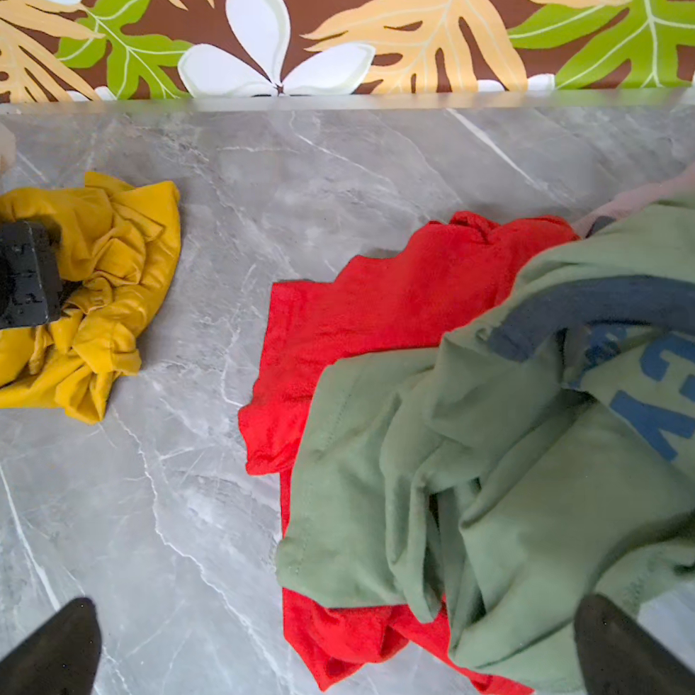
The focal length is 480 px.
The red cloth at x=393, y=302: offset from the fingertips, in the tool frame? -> Right: 4.5 cm, down: 3.2 cm, forward: 24.4 cm.
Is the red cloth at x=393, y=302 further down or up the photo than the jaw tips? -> Up.
